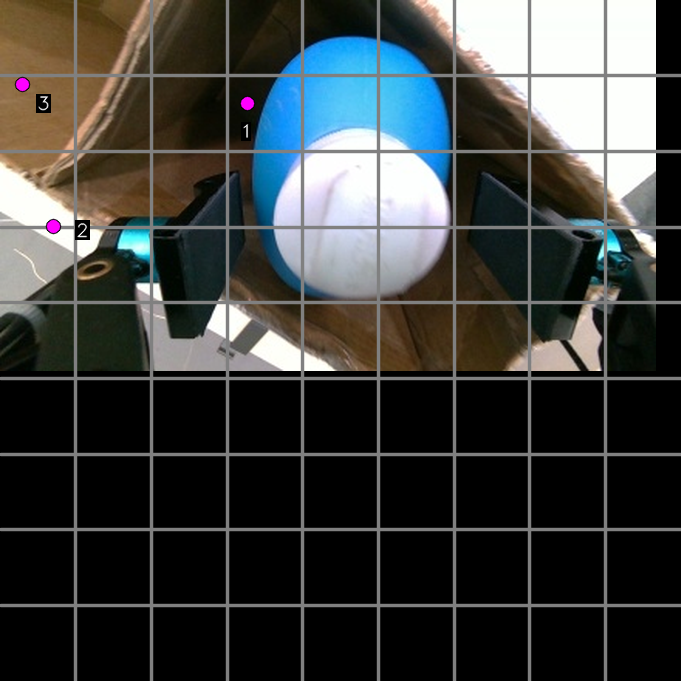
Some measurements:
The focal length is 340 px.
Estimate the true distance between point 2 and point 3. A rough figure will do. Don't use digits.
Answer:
Two hundred twenty-eight millimetres.
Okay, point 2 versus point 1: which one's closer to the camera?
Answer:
Point 1.
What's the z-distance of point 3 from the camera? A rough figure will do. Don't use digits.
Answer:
One hundred eighteen millimetres.
